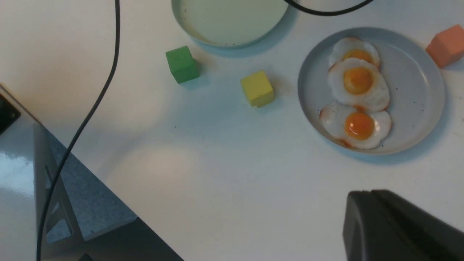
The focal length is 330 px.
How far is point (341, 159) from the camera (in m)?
0.457
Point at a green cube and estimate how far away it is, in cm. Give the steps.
Location: (182, 64)
Opposite edges: (177, 48), (188, 80)
Span in the image = sqrt((188 - 177)^2 + (80 - 48)^2) = 34 px
Real span ≈ 5.1 cm
Distance from the camera = focal length * real span / span in the image = 330 * 5.1 / 34 = 49.5 cm
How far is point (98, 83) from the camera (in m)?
0.535
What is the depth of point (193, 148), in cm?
48.4
